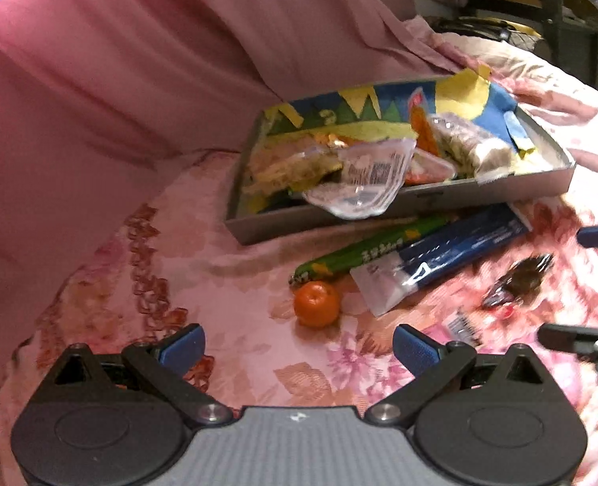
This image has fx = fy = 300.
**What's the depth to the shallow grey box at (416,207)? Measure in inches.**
9.3 inches

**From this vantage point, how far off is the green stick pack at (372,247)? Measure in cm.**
23.3 centimetres

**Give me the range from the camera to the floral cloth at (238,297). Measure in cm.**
24.5 centimetres

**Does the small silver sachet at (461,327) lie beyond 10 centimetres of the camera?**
yes

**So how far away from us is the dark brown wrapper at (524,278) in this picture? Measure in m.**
0.185 metres

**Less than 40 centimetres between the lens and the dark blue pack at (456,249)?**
yes

